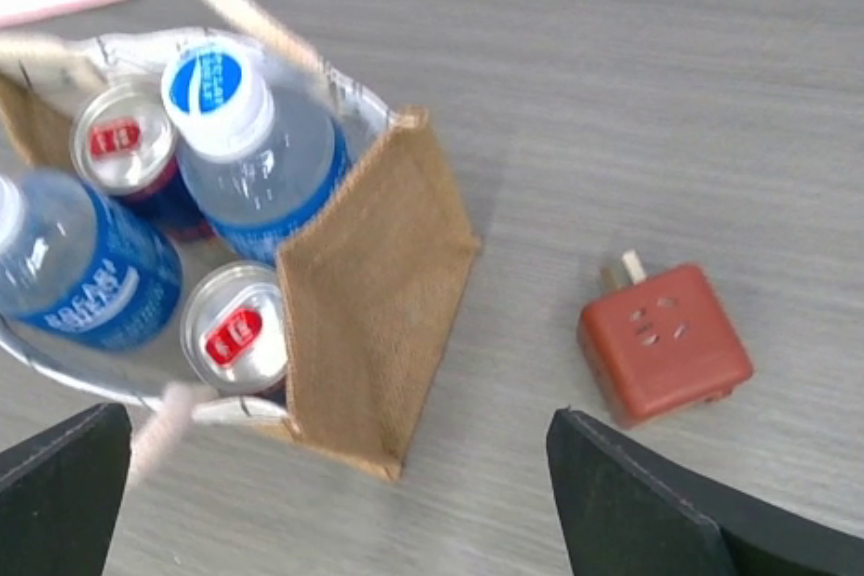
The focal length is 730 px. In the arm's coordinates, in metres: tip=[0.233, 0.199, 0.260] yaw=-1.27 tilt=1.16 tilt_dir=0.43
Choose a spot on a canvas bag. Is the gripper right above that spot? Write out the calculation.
Canvas bag: pixel (372, 287)
Going straight down, the gripper lands at: (470, 497)
Error right in the picture ≈ -0.031 m
Error up in the picture ≈ 0.088 m
Picture right, in the arm's axes = (cos(yaw), sin(yaw)) = (cos(-1.27), sin(-1.27)) = (0.296, -0.955)
Picture up, in the arm's axes = (-sin(yaw), cos(yaw)) = (0.955, 0.296)
Move = error right · picture right + error up · picture up = -0.031 · (0.296, -0.955) + 0.088 · (0.955, 0.296) = (0.075, 0.056) m
Target = tip + move = (0.233, 0.199) + (0.075, 0.056) = (0.308, 0.255) m
Length of the move = √(0.075² + 0.056²) = 0.094 m
Lined up (within 0.02 m)? 0.094 ≥ 0.02, so no
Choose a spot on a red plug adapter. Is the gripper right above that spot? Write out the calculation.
Red plug adapter: pixel (662, 346)
Going straight down, the gripper lands at: (470, 497)
Error right in the picture ≈ 0.091 m
Error up in the picture ≈ 0.060 m
Picture right, in the arm's axes = (cos(yaw), sin(yaw)) = (cos(-1.27), sin(-1.27)) = (0.296, -0.955)
Picture up, in the arm's axes = (-sin(yaw), cos(yaw)) = (0.955, 0.296)
Move = error right · picture right + error up · picture up = 0.091 · (0.296, -0.955) + 0.060 · (0.955, 0.296) = (0.084, -0.069) m
Target = tip + move = (0.233, 0.199) + (0.084, -0.069) = (0.317, 0.130) m
Length of the move = √(0.084² + (-0.069)²) = 0.109 m
Lined up (within 0.02 m)? 0.109 ≥ 0.02, so no
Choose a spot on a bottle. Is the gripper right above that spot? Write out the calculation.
Bottle: pixel (58, 257)
Going straight down, the gripper lands at: (470, 497)
Error right in the picture ≈ -0.125 m
Error up in the picture ≈ 0.076 m
Picture right, in the arm's axes = (cos(yaw), sin(yaw)) = (cos(-1.27), sin(-1.27)) = (0.296, -0.955)
Picture up, in the arm's axes = (-sin(yaw), cos(yaw)) = (0.955, 0.296)
Move = error right · picture right + error up · picture up = -0.125 · (0.296, -0.955) + 0.076 · (0.955, 0.296) = (0.036, 0.142) m
Target = tip + move = (0.233, 0.199) + (0.036, 0.142) = (0.269, 0.341) m
Length of the move = √(0.036² + 0.142²) = 0.146 m
Lined up (within 0.02 m)? 0.146 ≥ 0.02, so no
